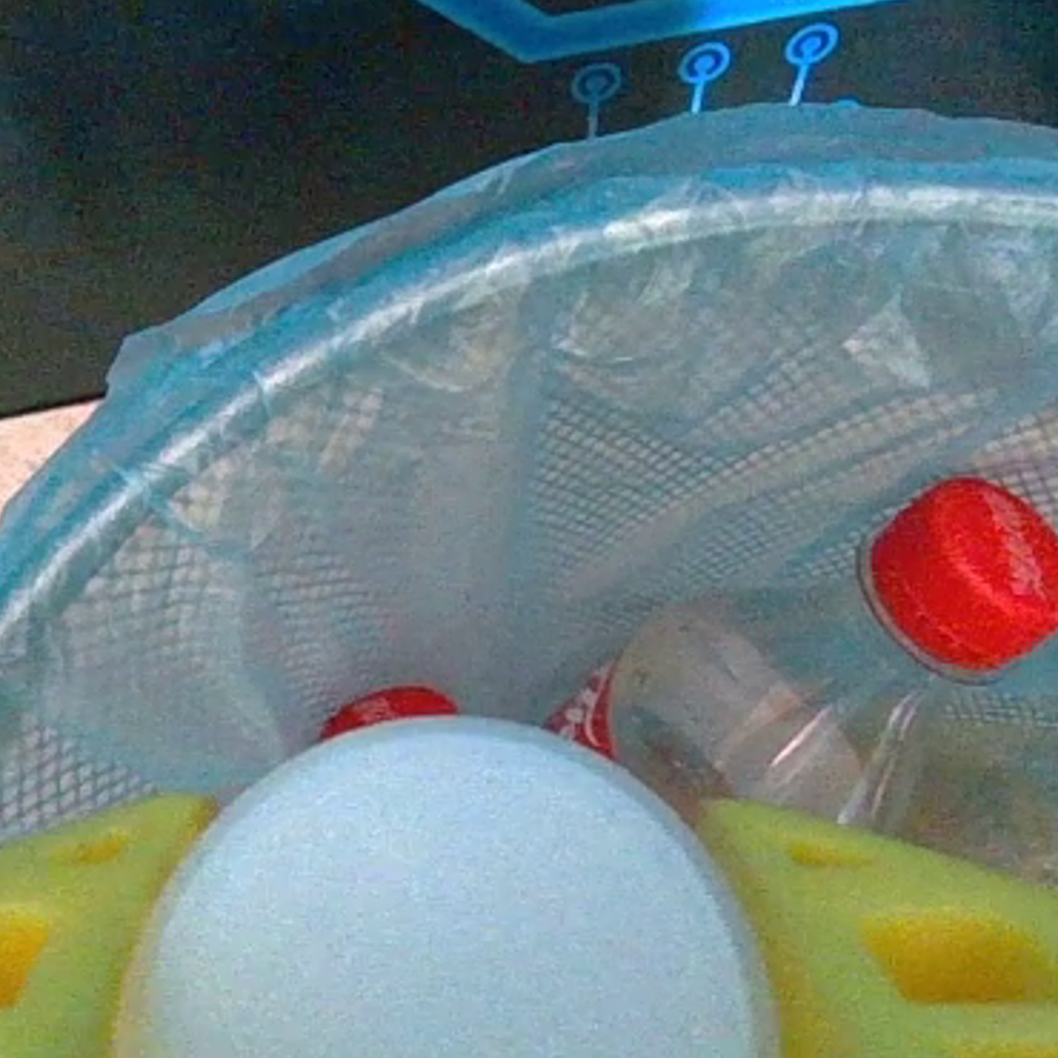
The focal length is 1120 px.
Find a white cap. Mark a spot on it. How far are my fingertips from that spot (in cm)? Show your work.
Where the fingertips would meet: at (458, 856), depth ≈ 9.3 cm
White cap: at (447, 916), depth ≈ 6.9 cm
Forward = object depth - fingertip depth = 6.9 - 9.3 = -2.4 cm
Right of the fingertips ≈ -0.1 cm
Down from the fingertips ≈ -0.5 cm
Total distance = √(forward² + right² + down²) = √((-2.4)² + (-0.1)² + (-0.5)²) = 2.5 cm
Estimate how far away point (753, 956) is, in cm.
6.9
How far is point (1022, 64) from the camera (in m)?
0.399
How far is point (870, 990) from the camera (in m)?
0.061
